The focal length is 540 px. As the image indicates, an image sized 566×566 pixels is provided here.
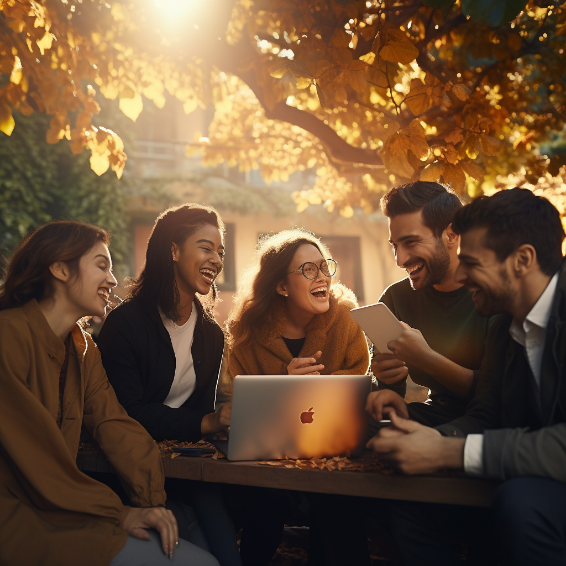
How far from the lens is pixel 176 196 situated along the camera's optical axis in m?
13.2

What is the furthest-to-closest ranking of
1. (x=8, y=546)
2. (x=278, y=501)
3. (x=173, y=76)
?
(x=173, y=76)
(x=278, y=501)
(x=8, y=546)

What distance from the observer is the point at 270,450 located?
2227 mm

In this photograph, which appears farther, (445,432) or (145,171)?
(145,171)

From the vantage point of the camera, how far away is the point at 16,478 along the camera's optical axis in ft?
7.03

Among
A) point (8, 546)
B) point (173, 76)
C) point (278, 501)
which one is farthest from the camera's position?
point (173, 76)

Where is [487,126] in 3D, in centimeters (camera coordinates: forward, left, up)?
(350, -132, 101)

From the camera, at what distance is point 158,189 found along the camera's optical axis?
12.9 m

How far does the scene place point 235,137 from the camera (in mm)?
7043

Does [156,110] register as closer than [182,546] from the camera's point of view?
No

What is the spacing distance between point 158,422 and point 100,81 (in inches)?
117

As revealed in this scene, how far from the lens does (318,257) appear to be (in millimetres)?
3684

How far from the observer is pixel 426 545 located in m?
2.01

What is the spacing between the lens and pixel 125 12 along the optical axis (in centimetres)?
434

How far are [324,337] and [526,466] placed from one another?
1.97 meters

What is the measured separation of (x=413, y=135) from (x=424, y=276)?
2.80ft

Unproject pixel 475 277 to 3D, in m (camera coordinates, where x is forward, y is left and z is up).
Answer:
(2.00, -0.71, 0.02)

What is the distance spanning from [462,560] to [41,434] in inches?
83.3

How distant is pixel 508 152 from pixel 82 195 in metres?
8.68

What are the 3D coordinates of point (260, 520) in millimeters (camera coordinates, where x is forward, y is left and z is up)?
(2830, 117, -1243)

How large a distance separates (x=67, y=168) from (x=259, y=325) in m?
9.27

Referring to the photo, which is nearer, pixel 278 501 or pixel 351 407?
pixel 351 407

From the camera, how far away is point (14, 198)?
10.5 meters
